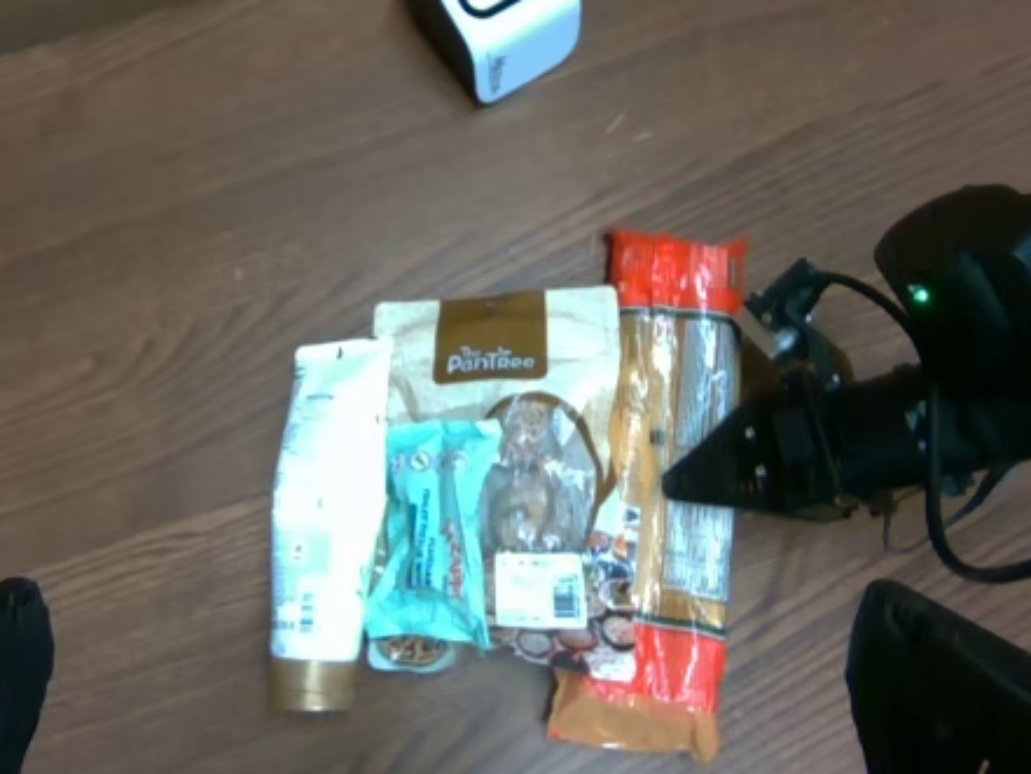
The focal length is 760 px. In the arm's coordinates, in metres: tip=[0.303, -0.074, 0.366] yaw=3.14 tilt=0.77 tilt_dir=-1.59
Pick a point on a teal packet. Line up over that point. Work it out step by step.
Teal packet: pixel (426, 602)
Where the gripper would land: (425, 603)
Error right in the picture ~ 0.001 m
Error up in the picture ~ 0.001 m
Picture right, in the arm's axes = (cos(yaw), sin(yaw)) = (cos(3.14), sin(3.14)) = (-1.000, 0.002)
Picture up, in the arm's axes = (-sin(yaw), cos(yaw)) = (-0.002, -1.000)
Move = error right * picture right + error up * picture up = 0.001 * (-1.000, 0.002) + 0.001 * (-0.002, -1.000) = (-0.001, -0.001) m
New position = tip + move = (0.303, -0.074) + (-0.001, -0.001) = (0.302, -0.075) m
Length of the move = sqrt((-0.001)**2 + (-0.001)**2) = 0.001 m
Lined up before the move (within 0.02 m)? 0.001 < 0.02, so yes
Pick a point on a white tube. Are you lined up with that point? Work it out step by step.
White tube: pixel (328, 480)
Where the gripper would land: (425, 603)
Error right in the picture ~ -0.057 m
Error up in the picture ~ 0.069 m
Picture right, in the arm's axes = (cos(yaw), sin(yaw)) = (cos(3.14), sin(3.14)) = (-1.000, 0.002)
Picture up, in the arm's axes = (-sin(yaw), cos(yaw)) = (-0.002, -1.000)
Move = error right * picture right + error up * picture up = -0.057 * (-1.000, 0.002) + 0.069 * (-0.002, -1.000) = (0.057, -0.069) m
New position = tip + move = (0.303, -0.074) + (0.057, -0.069) = (0.360, -0.143) m
Length of the move = sqrt(0.057**2 + (-0.069)**2) = 0.089 m
Lined up (within 0.02 m)? 0.089 >= 0.02, so no
